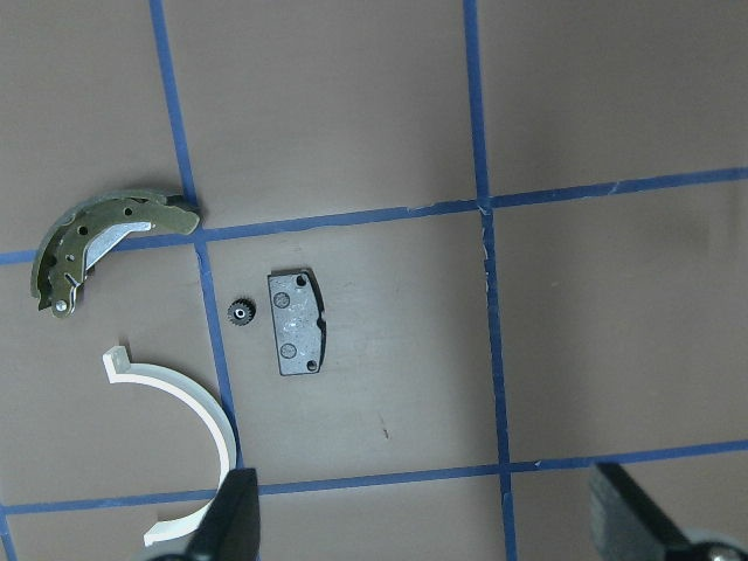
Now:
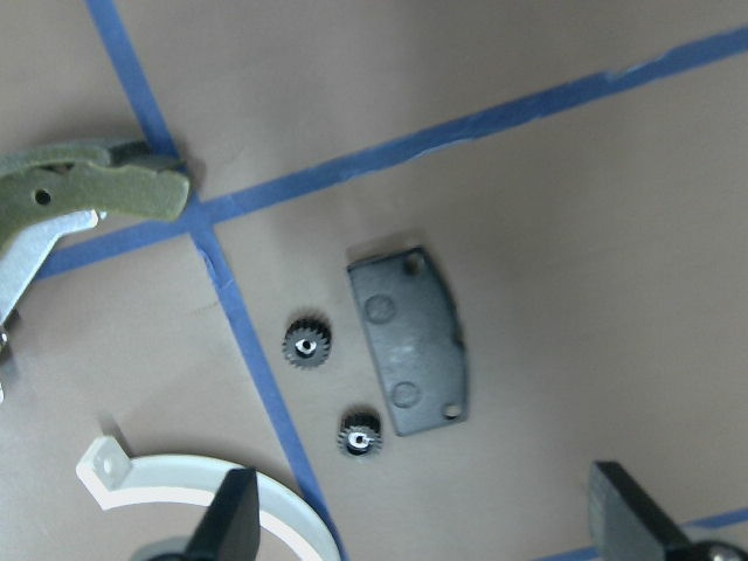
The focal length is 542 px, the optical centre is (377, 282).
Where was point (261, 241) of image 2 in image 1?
[228, 254]
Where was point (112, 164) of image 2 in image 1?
[167, 204]
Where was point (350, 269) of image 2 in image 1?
[269, 276]
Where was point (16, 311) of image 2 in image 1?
[94, 266]
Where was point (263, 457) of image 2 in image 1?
[205, 376]
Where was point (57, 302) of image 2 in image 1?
[117, 266]
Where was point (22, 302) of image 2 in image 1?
[99, 262]
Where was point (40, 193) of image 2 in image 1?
[128, 209]
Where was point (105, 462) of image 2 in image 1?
[117, 358]
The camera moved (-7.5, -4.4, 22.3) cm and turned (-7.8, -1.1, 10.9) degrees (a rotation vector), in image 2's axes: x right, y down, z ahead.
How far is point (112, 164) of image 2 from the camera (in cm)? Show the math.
In image 1: (167, 204)
Lens distortion: small
Corrected for the turn = (167, 204) rotated by (7.8, 1.1, -10.9) degrees = (156, 170)
Parallax in x = 156 - 112 = 44 px
Pixels from centre = 156 - 377 = -221 px
Depth = (focal length * move right - pixels from centre * move ahead) / parallax = (542 * (-7.5) - (-221) * 22.3) / 44 = (-4065 - (-4928.3)) / 44 = 863.3 / 44 = 19.6 cm
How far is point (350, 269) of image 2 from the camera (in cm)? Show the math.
In image 1: (269, 276)
Lens distortion: small
Corrected for the turn = (269, 276) rotated by (7.8, 1.1, -10.9) degrees = (273, 222)
Parallax in x = 273 - 350 = -77 px
Pixels from centre = 273 - 377 = -104 px
Depth = (focal length * move right - pixels from centre * move ahead) / parallax = (542 * (-7.5) - (-104) * 22.3) / (-77) = (-4065 - (-2319.2)) / (-77) = -1745.8 / (-77) = 22.7 cm
